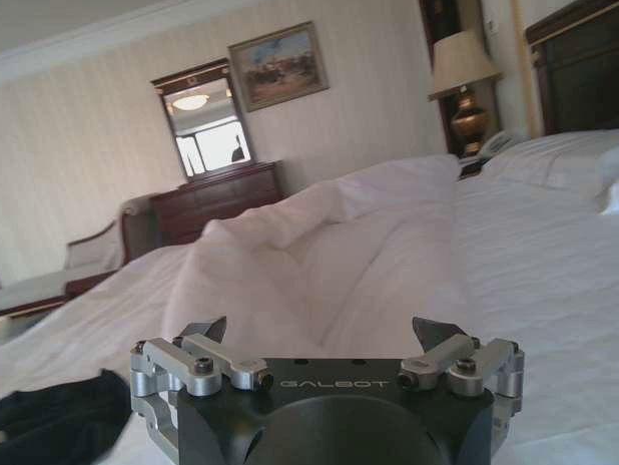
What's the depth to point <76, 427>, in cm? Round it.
51 cm
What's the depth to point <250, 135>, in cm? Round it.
369 cm
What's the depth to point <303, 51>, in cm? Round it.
350 cm
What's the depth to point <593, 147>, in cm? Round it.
125 cm
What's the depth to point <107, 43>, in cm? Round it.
351 cm
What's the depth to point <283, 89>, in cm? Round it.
358 cm
